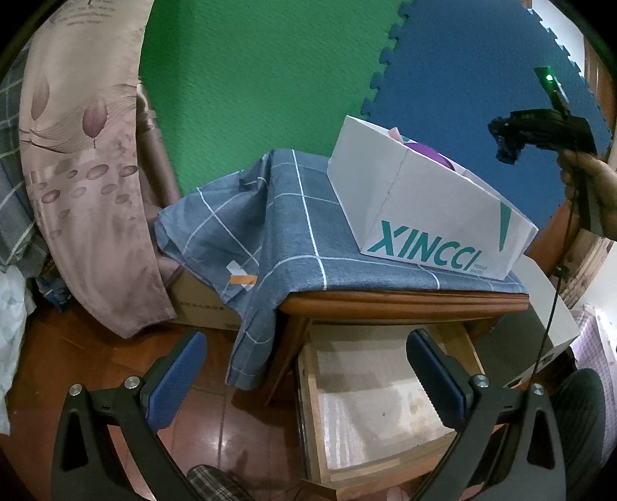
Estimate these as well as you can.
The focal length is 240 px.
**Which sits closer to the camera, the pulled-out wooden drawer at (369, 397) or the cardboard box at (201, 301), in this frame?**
the pulled-out wooden drawer

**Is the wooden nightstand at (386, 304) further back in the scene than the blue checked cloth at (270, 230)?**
no

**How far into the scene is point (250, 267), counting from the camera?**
491 millimetres

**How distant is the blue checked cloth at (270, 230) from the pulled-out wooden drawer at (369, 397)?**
312 millimetres

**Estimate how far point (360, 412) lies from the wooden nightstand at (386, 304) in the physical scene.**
233 millimetres

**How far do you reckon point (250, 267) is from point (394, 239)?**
337 millimetres

